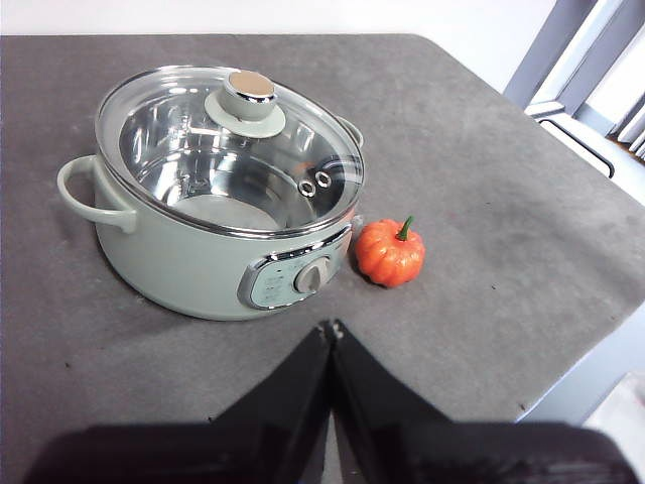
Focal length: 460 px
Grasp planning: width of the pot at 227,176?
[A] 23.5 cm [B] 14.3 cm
[A] 23.5 cm
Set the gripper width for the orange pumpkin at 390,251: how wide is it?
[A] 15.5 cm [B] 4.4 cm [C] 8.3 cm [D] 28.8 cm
[C] 8.3 cm
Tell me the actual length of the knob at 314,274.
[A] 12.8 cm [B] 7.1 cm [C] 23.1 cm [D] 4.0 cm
[D] 4.0 cm
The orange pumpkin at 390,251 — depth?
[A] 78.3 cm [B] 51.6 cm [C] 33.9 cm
[B] 51.6 cm
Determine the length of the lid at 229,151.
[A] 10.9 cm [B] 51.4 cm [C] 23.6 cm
[C] 23.6 cm
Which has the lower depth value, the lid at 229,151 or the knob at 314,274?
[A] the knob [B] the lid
[A] the knob
